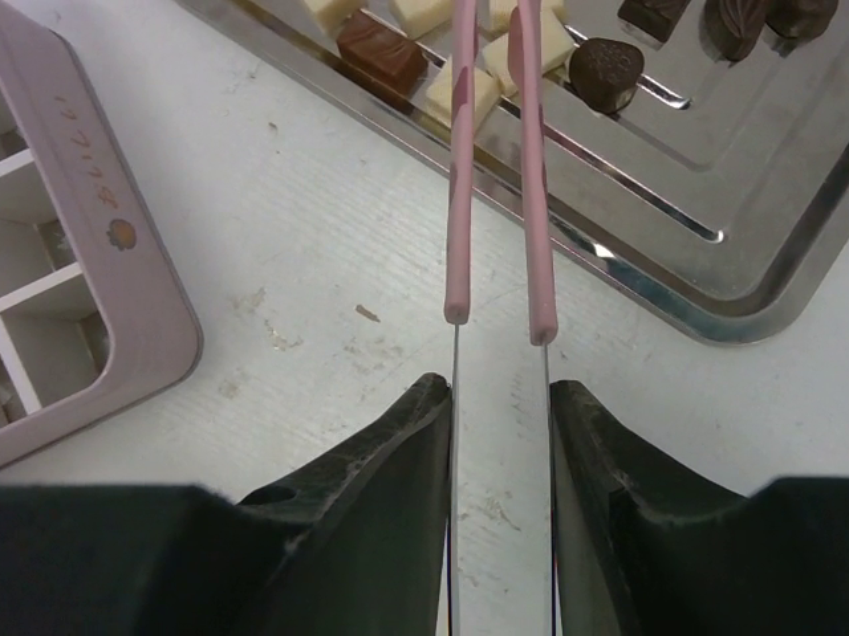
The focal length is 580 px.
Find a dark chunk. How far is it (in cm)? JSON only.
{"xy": [740, 32], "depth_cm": 25.6}
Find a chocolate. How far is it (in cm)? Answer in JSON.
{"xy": [608, 60], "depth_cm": 25.1}
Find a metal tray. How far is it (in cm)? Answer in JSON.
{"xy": [717, 184], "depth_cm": 26.2}
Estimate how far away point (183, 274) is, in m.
0.26
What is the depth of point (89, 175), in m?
0.23
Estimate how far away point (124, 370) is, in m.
0.21
